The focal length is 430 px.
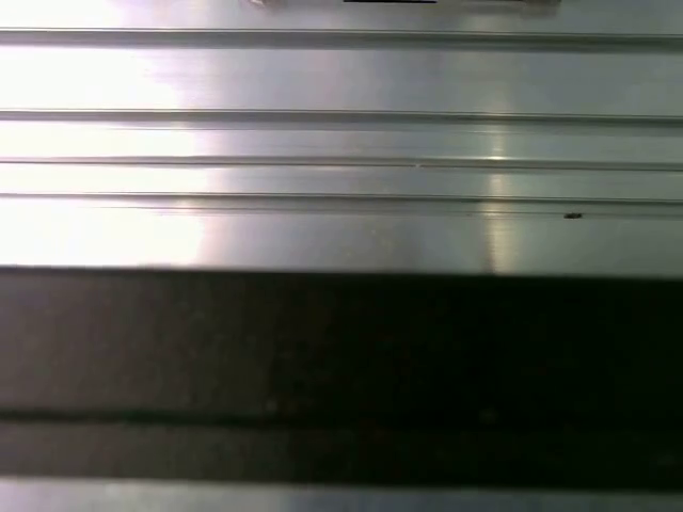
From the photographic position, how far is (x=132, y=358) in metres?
0.17

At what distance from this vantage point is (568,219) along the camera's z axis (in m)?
0.20

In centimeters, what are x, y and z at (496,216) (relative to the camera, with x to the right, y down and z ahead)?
(7.6, -2.1, 20.4)

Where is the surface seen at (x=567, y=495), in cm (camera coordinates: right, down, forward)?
(7.3, 7.5, 13.3)

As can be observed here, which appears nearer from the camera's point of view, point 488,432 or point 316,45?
point 488,432

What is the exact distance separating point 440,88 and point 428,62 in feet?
0.04

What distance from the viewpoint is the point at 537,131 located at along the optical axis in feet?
0.67

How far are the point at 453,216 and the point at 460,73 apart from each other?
68 mm

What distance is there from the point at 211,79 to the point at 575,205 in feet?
0.61

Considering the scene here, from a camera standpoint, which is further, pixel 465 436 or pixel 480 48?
pixel 480 48

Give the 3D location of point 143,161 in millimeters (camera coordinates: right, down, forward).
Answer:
(-95, -48, 204)

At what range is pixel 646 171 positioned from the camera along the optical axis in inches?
8.03

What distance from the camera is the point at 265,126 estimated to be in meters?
0.20

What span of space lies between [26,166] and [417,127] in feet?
0.62

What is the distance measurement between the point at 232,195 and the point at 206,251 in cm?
3.0

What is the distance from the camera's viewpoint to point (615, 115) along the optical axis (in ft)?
0.66

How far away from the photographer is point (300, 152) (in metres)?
0.20

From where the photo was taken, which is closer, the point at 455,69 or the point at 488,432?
the point at 488,432

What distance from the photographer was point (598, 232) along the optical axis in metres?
0.20

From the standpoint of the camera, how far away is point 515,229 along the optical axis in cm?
20.3

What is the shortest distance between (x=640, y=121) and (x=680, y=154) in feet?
0.08
